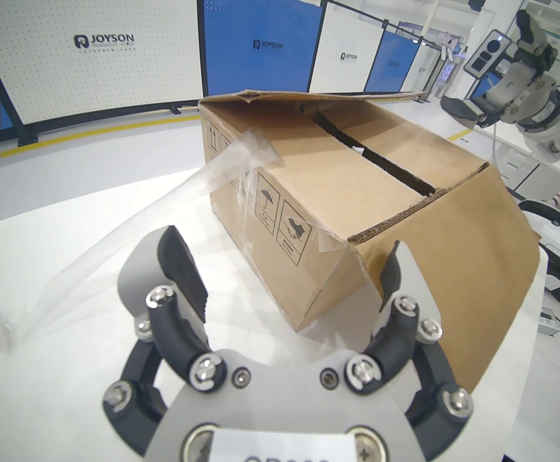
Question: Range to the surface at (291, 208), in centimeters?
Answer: About 15.3 cm.

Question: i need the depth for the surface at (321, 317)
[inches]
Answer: About 10.1 in.

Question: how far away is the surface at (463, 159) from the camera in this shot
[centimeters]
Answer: About 24.1 cm.

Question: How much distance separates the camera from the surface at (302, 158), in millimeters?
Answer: About 182 mm.

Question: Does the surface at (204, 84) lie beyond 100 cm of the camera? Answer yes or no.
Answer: Yes.

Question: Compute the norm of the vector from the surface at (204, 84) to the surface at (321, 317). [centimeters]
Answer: About 260.1 cm.

